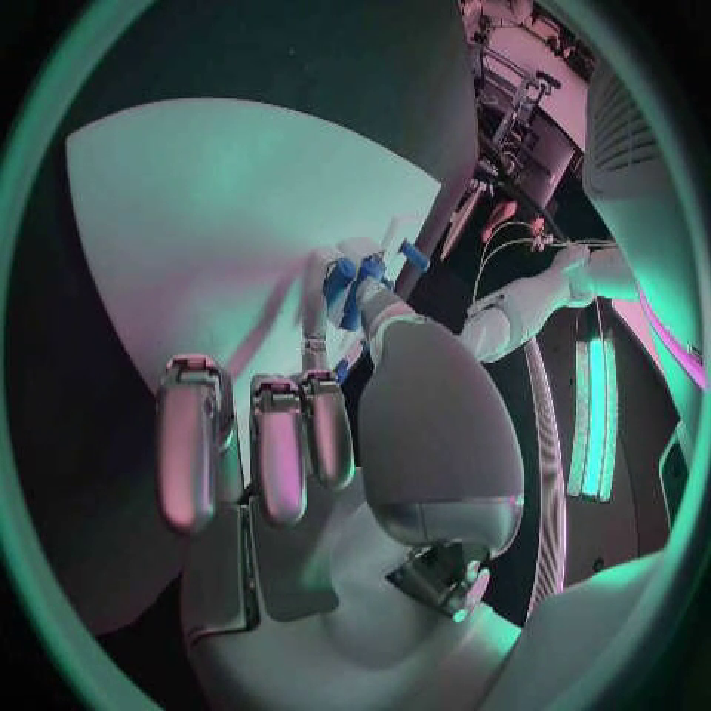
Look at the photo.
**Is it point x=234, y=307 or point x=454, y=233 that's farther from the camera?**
point x=454, y=233

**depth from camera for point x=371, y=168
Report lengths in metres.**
0.115

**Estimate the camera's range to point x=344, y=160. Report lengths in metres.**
0.094

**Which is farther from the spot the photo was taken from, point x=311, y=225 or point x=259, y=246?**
point x=311, y=225

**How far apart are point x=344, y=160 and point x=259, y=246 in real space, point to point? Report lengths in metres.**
0.062

